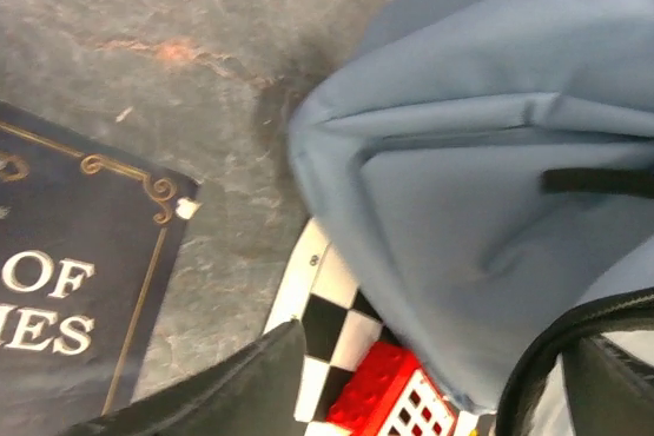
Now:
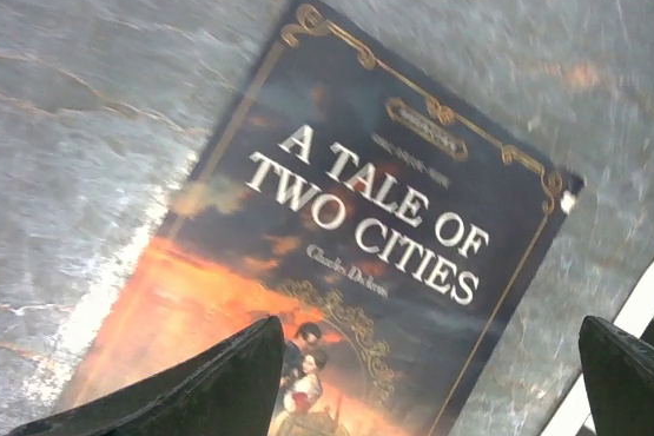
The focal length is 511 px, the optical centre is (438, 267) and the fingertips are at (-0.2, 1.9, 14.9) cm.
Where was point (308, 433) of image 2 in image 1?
out of view
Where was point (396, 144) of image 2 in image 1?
out of view
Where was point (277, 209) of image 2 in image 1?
out of view
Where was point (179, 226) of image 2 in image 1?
out of view
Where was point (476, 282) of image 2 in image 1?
[88, 323]
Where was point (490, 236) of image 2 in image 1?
[94, 265]
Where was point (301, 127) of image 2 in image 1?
out of view
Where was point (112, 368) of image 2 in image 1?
out of view
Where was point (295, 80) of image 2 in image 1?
out of view
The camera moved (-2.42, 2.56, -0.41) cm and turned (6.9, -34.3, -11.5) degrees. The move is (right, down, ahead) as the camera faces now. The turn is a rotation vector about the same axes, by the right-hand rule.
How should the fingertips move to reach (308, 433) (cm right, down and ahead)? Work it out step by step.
Same point in image 1: out of view, so can't triangulate
Depth ≈ 21.4 cm
Right of the camera = (x - centre x) · depth / focal length = (308 - 438) · 21.4 / 511 = -5.4 cm
Down from the camera = (y - centre y) · depth / focal length = (433 - 267) · 21.4 / 511 = 7.0 cm
Offset = (right, down, depth) - fingertips = (-5.4, 7.0, 21.4) - (-0.2, 1.9, 14.9) = (-5.2, 5.1, 6.5) cm
Would closing now pinch that exact spot? no
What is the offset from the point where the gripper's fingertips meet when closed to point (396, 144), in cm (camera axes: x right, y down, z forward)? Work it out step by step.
Same point in image 1: out of view, so can't triangulate
Depth ≈ 21.1 cm
Right of the camera = (x - centre x) · depth / focal length = (396 - 438) · 21.1 / 511 = -1.7 cm
Down from the camera = (y - centre y) · depth / focal length = (144 - 267) · 21.1 / 511 = -5.1 cm
Offset = (right, down, depth) - fingertips = (-1.7, -5.1, 21.1) - (-0.2, 1.9, 14.9) = (-1.5, -7.0, 6.2) cm
Would closing now pinch that exact spot? no
